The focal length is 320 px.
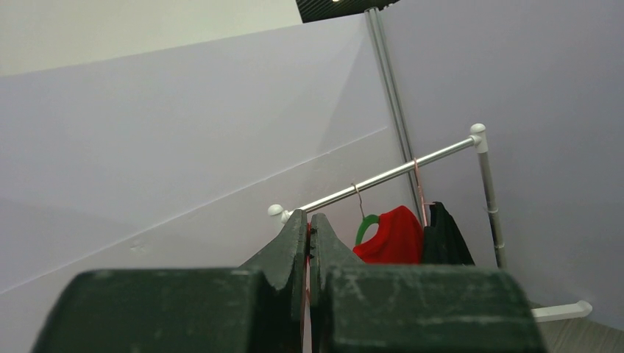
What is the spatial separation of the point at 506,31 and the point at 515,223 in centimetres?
51.0

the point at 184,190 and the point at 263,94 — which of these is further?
the point at 263,94

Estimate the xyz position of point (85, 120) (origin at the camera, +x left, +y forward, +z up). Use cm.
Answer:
(43.0, 59.9, 11.1)

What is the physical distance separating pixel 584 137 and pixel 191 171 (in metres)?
0.875

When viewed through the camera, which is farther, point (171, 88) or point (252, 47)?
point (252, 47)

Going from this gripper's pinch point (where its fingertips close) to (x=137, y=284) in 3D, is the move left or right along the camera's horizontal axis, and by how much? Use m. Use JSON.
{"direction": "left", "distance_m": 0.016}

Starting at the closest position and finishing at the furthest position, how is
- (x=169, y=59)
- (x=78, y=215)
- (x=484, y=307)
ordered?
1. (x=484, y=307)
2. (x=78, y=215)
3. (x=169, y=59)

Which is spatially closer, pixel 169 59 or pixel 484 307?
pixel 484 307

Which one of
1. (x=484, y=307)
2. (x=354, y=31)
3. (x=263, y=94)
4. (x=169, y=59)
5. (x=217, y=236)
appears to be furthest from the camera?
(x=354, y=31)

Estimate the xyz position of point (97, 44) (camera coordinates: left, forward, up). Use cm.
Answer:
(45.1, 66.2, 28.3)

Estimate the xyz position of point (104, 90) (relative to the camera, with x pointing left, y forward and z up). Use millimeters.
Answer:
(404, 614, 171)

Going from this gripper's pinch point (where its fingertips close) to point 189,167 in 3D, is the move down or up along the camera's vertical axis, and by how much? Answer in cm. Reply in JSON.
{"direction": "up", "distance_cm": 4.3}

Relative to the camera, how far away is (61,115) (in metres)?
0.578

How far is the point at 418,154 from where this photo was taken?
107.2 cm

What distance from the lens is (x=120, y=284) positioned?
0.110ft

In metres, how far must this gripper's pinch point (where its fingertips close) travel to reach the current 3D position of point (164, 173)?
0.618

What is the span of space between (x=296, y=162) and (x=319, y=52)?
0.323 meters

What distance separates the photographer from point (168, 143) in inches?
26.94

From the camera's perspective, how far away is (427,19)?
0.871 meters

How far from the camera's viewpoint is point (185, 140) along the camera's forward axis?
0.703 m

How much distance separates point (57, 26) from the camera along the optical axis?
0.624 m

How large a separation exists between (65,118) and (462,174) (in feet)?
3.276

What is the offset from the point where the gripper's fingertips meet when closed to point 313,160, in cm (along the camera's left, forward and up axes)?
(-0.7, 74.9, 6.8)

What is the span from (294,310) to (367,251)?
609mm

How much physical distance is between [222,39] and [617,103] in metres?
0.848

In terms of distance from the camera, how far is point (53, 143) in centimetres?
57.2

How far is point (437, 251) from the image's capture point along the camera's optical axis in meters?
0.717
